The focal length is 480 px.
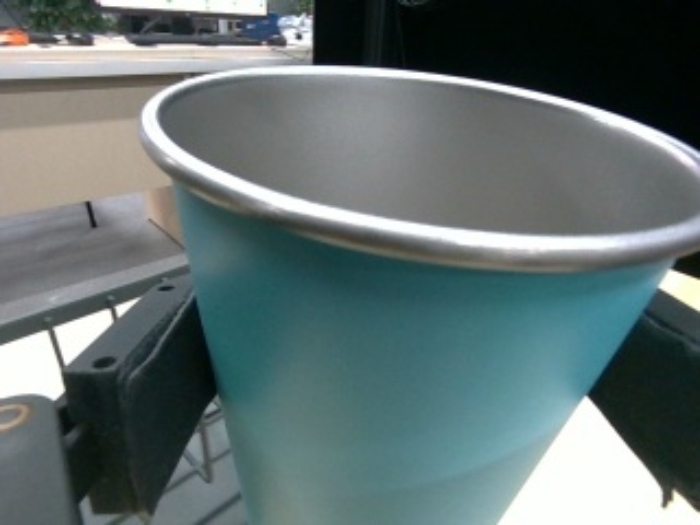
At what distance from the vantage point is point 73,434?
0.064 meters

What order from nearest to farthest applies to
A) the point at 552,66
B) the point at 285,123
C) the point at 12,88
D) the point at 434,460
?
the point at 434,460, the point at 285,123, the point at 552,66, the point at 12,88

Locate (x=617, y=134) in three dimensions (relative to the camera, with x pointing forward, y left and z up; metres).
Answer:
(0.085, -0.049, 0.023)

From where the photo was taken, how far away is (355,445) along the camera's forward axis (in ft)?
0.204

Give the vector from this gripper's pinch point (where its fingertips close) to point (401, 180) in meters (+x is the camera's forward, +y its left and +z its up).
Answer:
(0.006, -0.001, 0.028)

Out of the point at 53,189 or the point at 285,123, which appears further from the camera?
the point at 53,189

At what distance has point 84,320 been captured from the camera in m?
0.380

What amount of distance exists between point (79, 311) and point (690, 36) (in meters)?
1.000

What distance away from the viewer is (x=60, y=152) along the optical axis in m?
1.460

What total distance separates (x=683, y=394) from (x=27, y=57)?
5.436 feet

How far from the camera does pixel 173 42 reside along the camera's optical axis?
1642 millimetres

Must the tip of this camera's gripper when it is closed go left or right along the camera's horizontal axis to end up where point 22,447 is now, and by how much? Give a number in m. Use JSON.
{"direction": "left", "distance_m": 0.050}

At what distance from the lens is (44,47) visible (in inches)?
55.52

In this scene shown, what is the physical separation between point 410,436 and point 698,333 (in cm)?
4.8

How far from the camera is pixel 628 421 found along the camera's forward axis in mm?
81

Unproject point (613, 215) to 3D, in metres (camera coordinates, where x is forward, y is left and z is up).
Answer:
(0.085, -0.048, 0.009)

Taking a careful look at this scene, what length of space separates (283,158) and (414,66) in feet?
4.487

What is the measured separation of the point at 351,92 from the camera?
107mm

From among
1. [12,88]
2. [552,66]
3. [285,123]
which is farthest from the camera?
[12,88]

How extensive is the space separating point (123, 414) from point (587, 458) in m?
0.287

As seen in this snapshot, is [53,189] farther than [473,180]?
Yes

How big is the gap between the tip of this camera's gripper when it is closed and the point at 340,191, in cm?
2.9

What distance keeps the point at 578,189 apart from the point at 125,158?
1719mm

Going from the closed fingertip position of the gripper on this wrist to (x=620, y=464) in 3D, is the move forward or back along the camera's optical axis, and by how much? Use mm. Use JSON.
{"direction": "forward", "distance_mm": 159}

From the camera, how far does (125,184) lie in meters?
1.616

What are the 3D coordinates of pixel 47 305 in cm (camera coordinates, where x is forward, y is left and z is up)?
(159.5, 101.1, -14.2)

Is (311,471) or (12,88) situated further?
(12,88)
